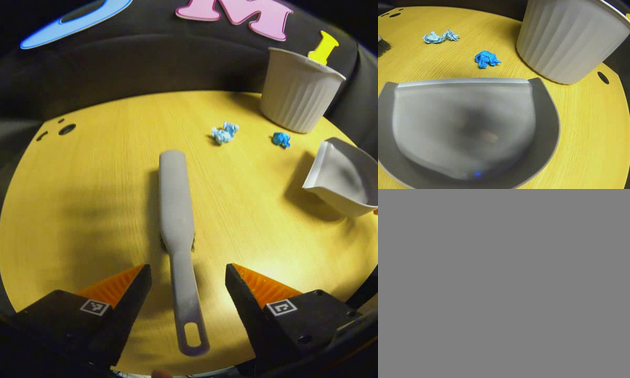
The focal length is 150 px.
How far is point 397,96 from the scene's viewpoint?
0.157m

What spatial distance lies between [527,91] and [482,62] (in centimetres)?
13.3

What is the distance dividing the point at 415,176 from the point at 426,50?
12.07 inches

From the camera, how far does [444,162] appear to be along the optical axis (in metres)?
0.133

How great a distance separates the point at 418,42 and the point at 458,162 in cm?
34.4

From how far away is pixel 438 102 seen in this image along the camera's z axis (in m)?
0.167

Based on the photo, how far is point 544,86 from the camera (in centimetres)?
19.0

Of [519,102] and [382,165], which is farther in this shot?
[519,102]

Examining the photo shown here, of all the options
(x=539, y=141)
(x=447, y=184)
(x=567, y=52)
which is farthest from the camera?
(x=567, y=52)

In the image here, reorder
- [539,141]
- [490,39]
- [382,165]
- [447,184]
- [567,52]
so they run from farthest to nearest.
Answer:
[490,39]
[567,52]
[539,141]
[447,184]
[382,165]

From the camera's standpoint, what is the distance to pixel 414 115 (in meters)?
0.153

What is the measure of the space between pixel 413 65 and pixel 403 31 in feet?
0.697

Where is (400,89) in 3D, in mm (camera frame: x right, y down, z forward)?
(-136, -15, 161)

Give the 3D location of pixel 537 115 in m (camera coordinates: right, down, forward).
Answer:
(0.044, 0.028, 0.185)

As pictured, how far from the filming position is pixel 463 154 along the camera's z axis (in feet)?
0.477

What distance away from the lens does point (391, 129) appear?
13.1 centimetres

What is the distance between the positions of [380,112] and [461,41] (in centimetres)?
28.6

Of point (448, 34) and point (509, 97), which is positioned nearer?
point (509, 97)

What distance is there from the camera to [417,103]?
160 millimetres

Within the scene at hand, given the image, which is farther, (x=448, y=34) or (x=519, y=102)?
(x=448, y=34)

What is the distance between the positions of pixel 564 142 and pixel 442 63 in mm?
292

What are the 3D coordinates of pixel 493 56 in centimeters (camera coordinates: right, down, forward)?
(-1.7, -9.0, 29.5)

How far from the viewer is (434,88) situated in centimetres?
17.2
